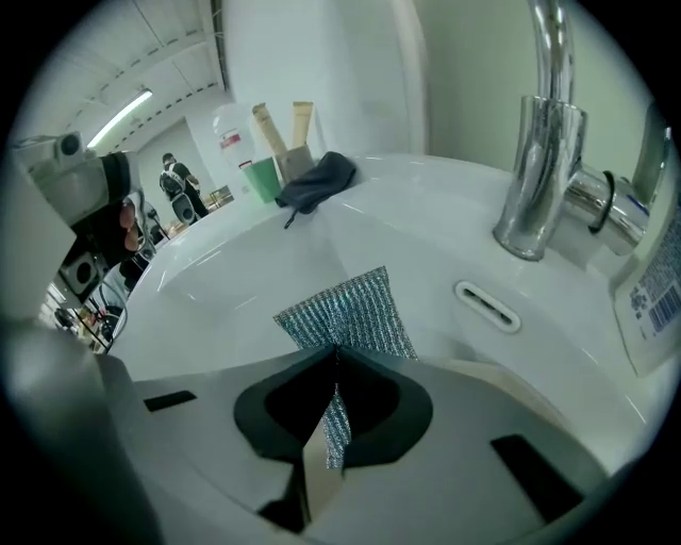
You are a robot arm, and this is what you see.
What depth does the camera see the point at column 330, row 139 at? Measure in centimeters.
Approximately 32.2 centimeters

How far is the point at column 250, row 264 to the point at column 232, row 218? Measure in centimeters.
Approximately 13.5 centimeters

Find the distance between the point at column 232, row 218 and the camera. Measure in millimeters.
Approximately 307 millimeters

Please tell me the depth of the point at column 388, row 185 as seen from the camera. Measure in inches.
Approximately 8.3 inches

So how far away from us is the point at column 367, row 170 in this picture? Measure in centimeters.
Approximately 24.5 centimeters

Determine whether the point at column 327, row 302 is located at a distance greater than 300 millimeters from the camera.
No

